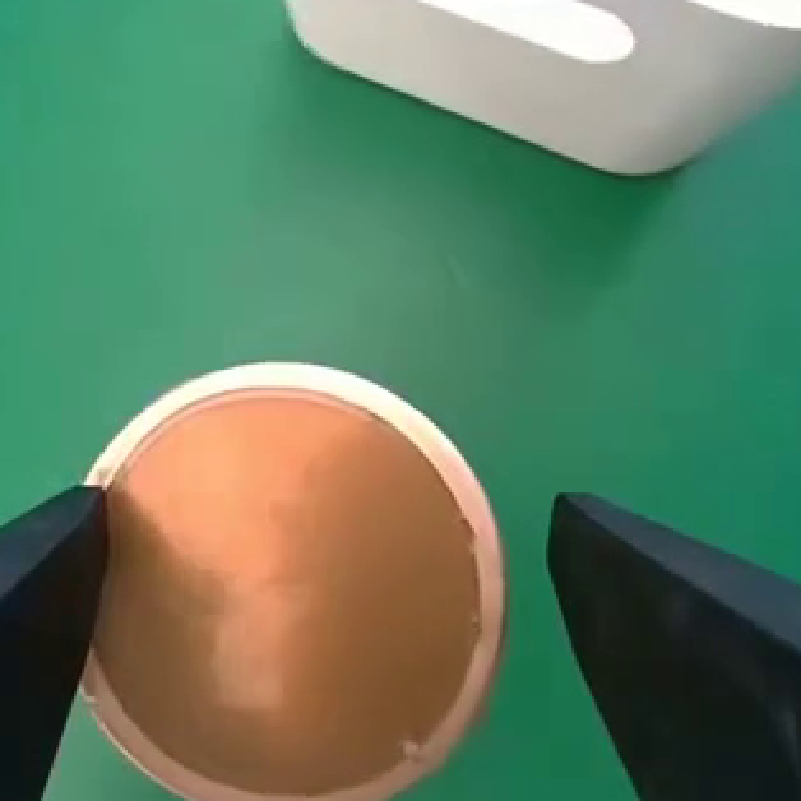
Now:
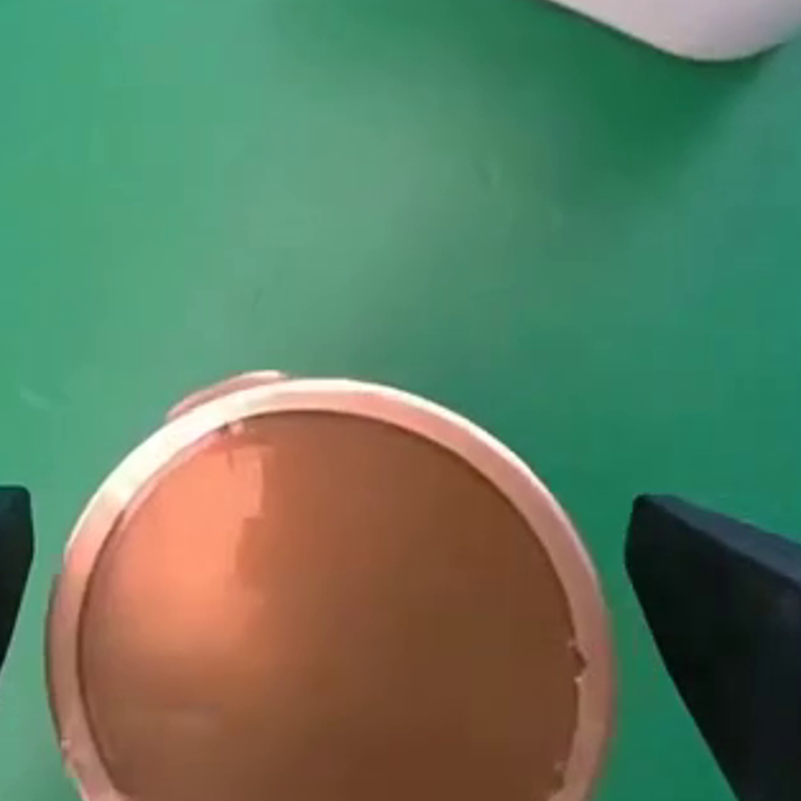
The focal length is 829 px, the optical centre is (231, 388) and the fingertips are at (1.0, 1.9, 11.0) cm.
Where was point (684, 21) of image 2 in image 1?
[604, 143]
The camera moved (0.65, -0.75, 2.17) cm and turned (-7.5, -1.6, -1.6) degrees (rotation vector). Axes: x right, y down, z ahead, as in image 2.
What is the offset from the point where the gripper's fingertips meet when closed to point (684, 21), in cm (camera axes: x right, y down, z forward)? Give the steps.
In image 1: (604, 143)
Lens distortion: small, but the parallax is too slight for a reliable depth
Depth ~ 16.3 cm
Right of the camera = (x - centre x) * depth / focal length = (684 - 231) * 16.3 / 829 = 8.9 cm
Down from the camera = (y - centre y) * depth / focal length = (21 - 388) * 16.3 / 829 = -7.2 cm
Offset = (right, down, depth) - fingertips = (8.9, -7.2, 16.3) - (1.0, 1.9, 11.0) = (7.9, -9.1, 5.3) cm
Between the fingers? no
